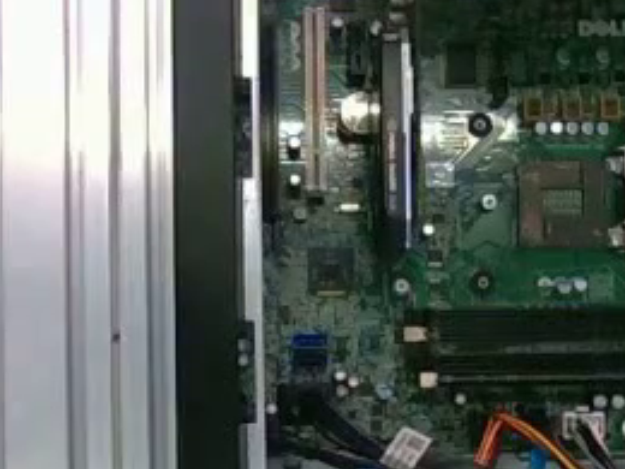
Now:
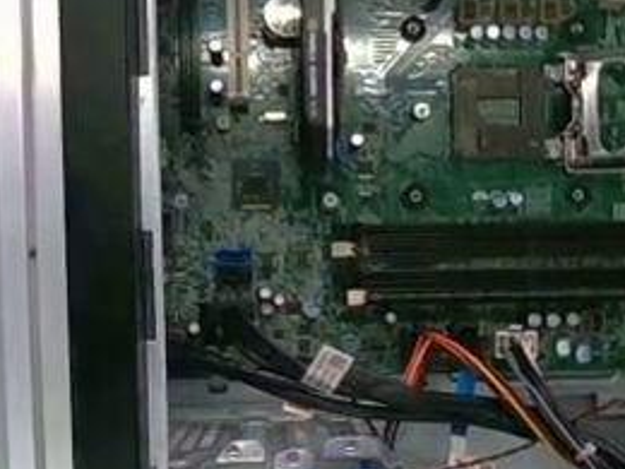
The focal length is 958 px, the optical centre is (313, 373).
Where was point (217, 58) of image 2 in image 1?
[295, 154]
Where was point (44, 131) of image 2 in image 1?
[131, 221]
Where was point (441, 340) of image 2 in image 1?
[511, 421]
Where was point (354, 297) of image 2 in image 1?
[426, 379]
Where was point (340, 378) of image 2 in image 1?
[417, 459]
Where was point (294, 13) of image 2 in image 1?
[369, 111]
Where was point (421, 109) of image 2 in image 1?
[489, 200]
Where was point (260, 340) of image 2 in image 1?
[340, 421]
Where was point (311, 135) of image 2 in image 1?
[387, 227]
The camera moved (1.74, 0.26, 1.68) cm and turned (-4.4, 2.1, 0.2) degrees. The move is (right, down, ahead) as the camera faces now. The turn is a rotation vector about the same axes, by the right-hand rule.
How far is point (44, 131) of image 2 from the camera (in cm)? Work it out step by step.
Same point in image 1: (131, 221)
Lens distortion: small
With the camera's turn undone = (131, 221) rotated by (4.4, -2.1, -0.2) degrees = (91, 144)
Shift in x = 91 - 44 = 47 px
Pixels from centre = 91 - 313 = -222 px
Depth = (focal length × move right - pixels from centre × move ahead) / shift = (958 × 1.74 - (-222) × 1.68) / 47 = (1666.92 - (-372.96)) / 47 = 2039.88 / 47 = 43.4 cm
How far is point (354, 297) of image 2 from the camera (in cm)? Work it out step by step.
Same point in image 1: (426, 379)
Lens distortion: small
With the camera's turn undone = (426, 379) rotated by (4.4, -2.1, -0.2) degrees = (391, 305)
Shift in x = 391 - 354 = 37 px
Pixels from centre = 391 - 313 = 78 px
Depth = (focal length × move right - pixels from centre × move ahead) / shift = (958 × 1.74 - 78 × 1.68) / 37 = (1666.92 - 131.04) / 37 = 1535.88 / 37 = 41.5 cm
